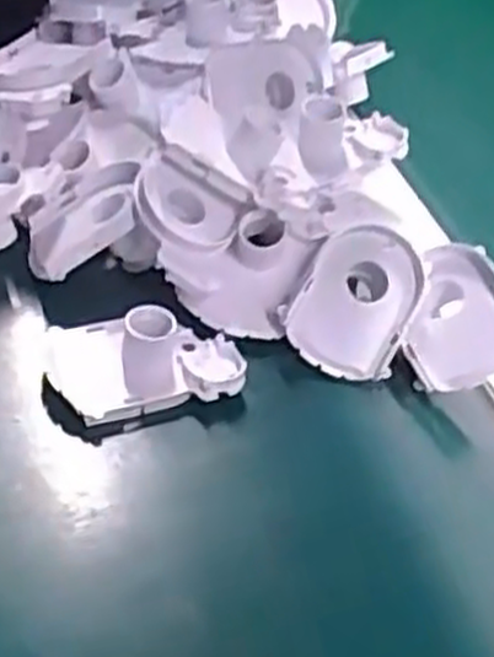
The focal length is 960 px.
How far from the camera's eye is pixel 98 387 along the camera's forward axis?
0.494 metres

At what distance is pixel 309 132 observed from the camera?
60.0 cm

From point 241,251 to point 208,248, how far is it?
0.019 m

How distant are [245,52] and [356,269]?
17.0 cm

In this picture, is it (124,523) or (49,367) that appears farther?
(49,367)

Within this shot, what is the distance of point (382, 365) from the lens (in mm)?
544

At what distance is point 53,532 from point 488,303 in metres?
0.270

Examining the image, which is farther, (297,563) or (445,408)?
(445,408)

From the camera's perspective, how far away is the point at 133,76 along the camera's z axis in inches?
24.90

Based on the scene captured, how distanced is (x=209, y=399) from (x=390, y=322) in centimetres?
11.1

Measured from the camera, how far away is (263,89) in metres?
0.648

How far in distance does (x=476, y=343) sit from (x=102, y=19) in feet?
1.061

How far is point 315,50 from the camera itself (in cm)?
64.9

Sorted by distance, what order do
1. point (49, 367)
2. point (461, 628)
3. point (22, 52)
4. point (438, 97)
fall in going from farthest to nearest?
point (438, 97) > point (22, 52) > point (49, 367) > point (461, 628)

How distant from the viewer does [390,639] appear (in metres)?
0.428

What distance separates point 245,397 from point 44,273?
0.446ft

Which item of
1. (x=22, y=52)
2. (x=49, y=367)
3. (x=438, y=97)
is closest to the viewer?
(x=49, y=367)

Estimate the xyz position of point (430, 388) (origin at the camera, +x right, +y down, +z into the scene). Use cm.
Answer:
(9.9, 3.4, 54.3)

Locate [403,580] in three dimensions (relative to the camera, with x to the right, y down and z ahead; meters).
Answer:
(0.074, 0.118, 0.453)

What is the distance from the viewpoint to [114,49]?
2.110 feet

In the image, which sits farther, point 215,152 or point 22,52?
point 22,52

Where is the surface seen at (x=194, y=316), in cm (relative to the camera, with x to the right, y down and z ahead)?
(-3.0, -0.6, 54.6)

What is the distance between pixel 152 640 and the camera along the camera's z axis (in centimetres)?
41.1
